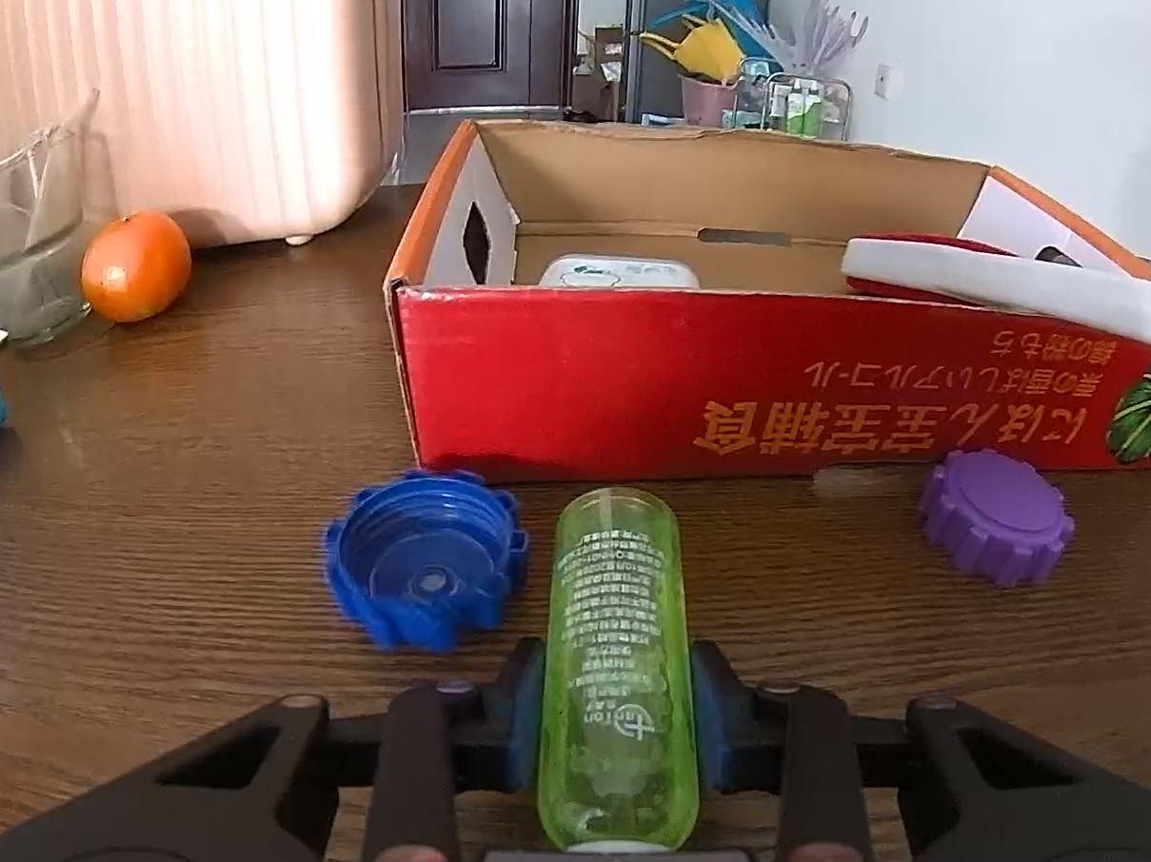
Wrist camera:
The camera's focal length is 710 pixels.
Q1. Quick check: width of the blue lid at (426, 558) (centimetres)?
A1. Around 5.1 cm, I'd say.

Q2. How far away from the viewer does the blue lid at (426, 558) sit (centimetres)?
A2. Its depth is about 18.6 cm.

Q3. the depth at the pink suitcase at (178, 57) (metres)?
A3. About 0.276 m from the camera.

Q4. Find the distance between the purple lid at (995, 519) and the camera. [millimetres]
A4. It's roughly 200 mm from the lens.

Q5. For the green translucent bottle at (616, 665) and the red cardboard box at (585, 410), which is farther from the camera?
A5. The red cardboard box lies farther out.

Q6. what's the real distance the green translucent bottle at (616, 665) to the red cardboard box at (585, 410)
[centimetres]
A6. My estimate is 9.5 cm.

